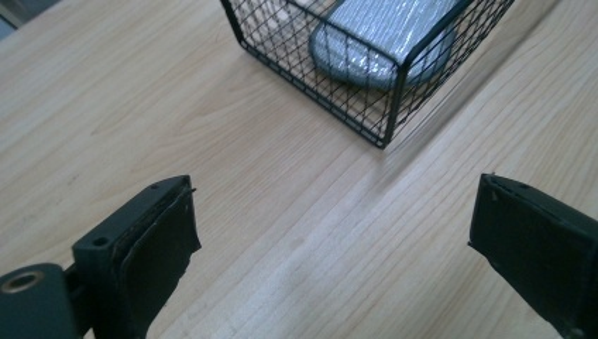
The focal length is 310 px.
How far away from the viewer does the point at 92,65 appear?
27.8cm

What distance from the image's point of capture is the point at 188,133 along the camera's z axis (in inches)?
9.04

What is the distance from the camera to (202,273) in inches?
7.33

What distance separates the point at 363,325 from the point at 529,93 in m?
0.185

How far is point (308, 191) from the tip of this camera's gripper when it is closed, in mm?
84

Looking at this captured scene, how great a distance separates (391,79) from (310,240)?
0.114 meters

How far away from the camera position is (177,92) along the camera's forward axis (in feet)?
0.815

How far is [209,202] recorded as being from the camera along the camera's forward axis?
204 mm

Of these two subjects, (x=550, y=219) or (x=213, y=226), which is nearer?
(x=550, y=219)

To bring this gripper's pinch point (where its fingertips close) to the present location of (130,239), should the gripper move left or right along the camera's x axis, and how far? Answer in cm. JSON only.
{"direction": "left", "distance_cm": 4.4}

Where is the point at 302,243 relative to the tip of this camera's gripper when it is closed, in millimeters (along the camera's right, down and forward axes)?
(-8, 37, 71)

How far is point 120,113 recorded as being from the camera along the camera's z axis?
24.8 cm

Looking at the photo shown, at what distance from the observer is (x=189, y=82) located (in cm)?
25.1

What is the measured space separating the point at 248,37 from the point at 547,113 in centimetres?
22.7

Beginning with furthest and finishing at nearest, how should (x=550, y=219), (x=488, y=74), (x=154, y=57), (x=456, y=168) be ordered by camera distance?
(x=154, y=57) → (x=488, y=74) → (x=456, y=168) → (x=550, y=219)

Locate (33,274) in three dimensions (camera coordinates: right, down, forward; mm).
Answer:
(-51, 20, 58)

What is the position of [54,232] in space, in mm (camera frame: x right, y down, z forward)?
(-171, 44, 212)

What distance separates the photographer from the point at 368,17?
22.0cm

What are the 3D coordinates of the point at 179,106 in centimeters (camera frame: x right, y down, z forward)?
(-9.4, -5.0, 24.1)

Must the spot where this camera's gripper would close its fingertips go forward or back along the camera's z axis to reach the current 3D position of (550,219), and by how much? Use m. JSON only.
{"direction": "back", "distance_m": 0.046}

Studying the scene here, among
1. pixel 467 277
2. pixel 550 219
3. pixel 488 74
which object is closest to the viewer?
pixel 550 219

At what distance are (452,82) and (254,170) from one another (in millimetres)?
152

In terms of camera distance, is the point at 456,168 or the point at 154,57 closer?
the point at 456,168

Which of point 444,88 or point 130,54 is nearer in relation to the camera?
point 444,88

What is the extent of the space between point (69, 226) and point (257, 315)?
0.488 feet

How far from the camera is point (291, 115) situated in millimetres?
223

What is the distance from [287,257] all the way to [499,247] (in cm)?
12.2
